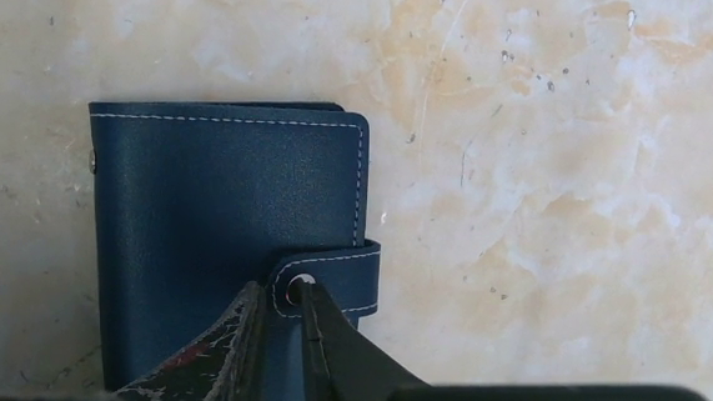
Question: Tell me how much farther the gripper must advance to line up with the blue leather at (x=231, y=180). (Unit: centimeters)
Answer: 2.4

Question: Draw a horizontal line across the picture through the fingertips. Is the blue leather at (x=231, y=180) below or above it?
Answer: above

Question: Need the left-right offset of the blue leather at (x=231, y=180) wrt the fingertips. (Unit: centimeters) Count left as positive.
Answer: +1.5

